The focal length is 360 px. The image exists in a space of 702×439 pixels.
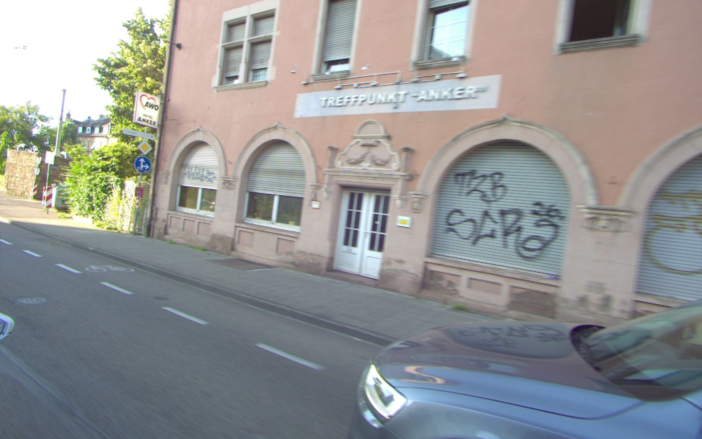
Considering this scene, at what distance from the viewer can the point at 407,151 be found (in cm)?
813

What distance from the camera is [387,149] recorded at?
848cm

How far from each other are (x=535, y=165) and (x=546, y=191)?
54 centimetres

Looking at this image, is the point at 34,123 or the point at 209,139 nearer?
the point at 209,139

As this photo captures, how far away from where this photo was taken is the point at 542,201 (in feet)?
22.9

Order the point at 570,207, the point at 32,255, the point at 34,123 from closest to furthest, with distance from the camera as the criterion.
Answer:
the point at 570,207 → the point at 32,255 → the point at 34,123

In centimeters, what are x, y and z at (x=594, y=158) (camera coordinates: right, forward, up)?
(426, 634, 119)

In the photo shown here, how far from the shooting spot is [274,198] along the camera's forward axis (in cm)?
1071

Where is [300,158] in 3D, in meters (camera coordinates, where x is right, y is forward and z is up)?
(-1.46, 10.10, 1.92)

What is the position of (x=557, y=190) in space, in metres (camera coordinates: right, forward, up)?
(3.88, 6.83, 0.71)

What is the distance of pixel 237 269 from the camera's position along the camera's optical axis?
9.25 m

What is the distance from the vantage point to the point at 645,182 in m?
5.95

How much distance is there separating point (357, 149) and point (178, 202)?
7983 millimetres

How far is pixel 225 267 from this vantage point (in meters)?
9.15

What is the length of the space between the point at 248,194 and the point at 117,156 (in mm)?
10810

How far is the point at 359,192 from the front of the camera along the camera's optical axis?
9.31m

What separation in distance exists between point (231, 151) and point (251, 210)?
6.21ft

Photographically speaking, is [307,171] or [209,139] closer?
[307,171]

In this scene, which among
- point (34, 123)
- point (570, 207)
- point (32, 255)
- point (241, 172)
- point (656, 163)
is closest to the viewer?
point (656, 163)

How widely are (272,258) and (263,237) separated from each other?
0.71m

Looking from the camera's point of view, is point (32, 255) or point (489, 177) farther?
point (32, 255)

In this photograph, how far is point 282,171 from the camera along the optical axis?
416 inches

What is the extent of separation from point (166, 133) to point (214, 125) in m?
2.71
